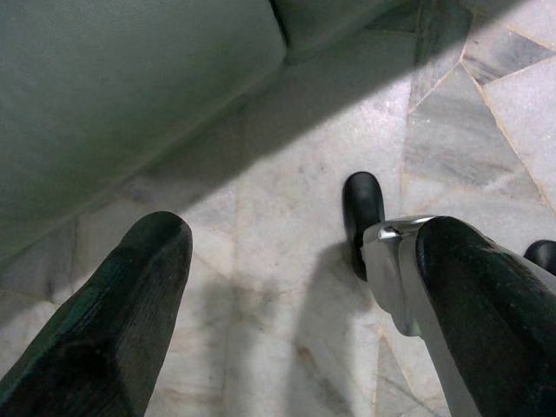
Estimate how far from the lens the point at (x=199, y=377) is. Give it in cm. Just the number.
71.7
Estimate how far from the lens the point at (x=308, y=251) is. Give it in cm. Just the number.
65.5
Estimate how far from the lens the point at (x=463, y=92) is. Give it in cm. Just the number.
60.4
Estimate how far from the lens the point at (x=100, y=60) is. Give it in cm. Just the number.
25.8
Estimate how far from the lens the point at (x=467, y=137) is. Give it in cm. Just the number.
61.0
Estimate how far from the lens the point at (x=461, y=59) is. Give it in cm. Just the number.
60.0
